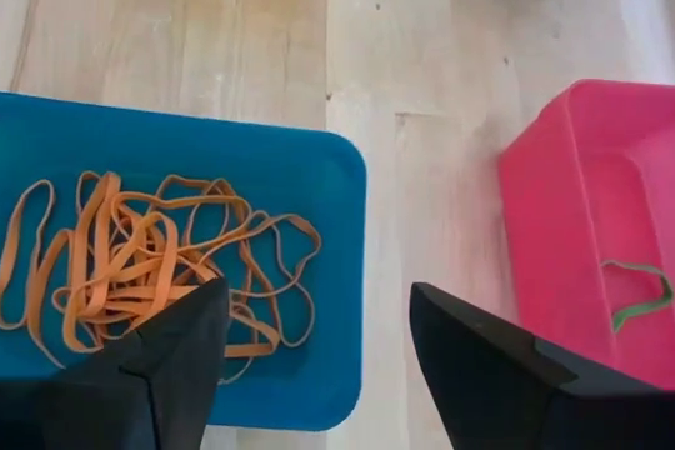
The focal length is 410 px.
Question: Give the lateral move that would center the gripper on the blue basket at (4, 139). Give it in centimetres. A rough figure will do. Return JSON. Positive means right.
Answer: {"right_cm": -14}

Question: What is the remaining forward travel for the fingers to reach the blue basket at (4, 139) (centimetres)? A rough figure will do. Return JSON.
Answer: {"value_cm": 10}

